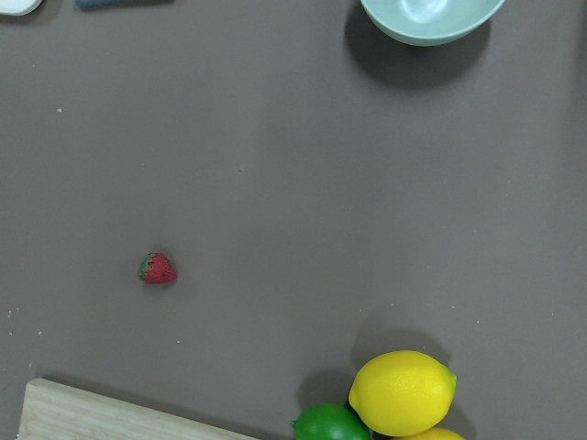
Prompt: How far off is pixel (341,366) from whoever took this picture?
Response: around 41.0cm

Prompt: If I'm looking through this camera, how far away is pixel (572,283)?
Response: around 37.6cm

Prompt: Work out how far pixel (398,347) is from the camera's viewpoint.
Response: around 40.1cm

Prompt: What's the range from the camera to pixel (468,254)?
Response: around 39.3cm

Prompt: Can you tell how far pixel (425,405) is from the camera?
Response: around 34.0cm

Prompt: What depth does the camera see pixel (521,253) at?
Response: around 38.5cm

Prompt: Pixel (512,385) closer than 20cm to the lens? (yes/no)
Response: no

